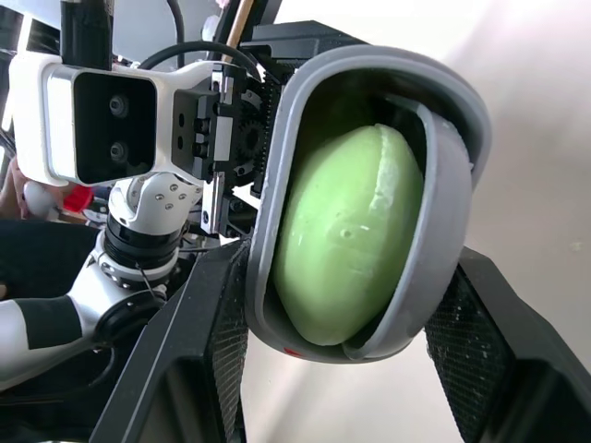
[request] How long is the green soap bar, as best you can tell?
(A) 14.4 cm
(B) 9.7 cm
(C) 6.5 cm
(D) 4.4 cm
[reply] D
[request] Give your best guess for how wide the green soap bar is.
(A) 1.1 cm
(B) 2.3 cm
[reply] B
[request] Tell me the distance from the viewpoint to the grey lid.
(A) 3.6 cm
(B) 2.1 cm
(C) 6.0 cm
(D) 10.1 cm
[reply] C
